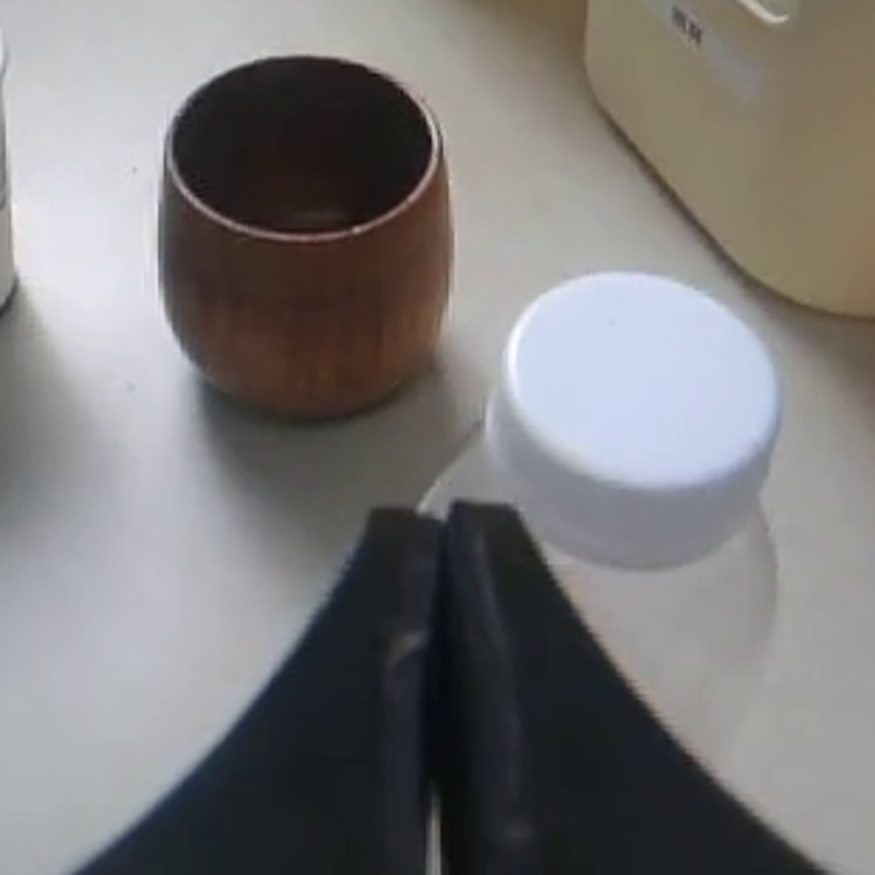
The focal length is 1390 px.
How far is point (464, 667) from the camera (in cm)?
9.1
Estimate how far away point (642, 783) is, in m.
0.08
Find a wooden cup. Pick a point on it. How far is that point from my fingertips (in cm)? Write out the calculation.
Where the fingertips would meet: pixel (447, 604), depth ≈ 12.0 cm
Wooden cup: pixel (303, 165), depth ≈ 36.9 cm
Forward = object depth - fingertip depth = 36.9 - 12.0 = 24.9 cm
Right of the fingertips ≈ -3.9 cm
Down from the fingertips ≈ -5.1 cm
Straight-line distance = sqrt(forward^2 + right^2 + down^2) = sqrt(24.9^2 + (-3.9)^2 + (-5.1)^2) = 25.7 cm
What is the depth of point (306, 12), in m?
0.48
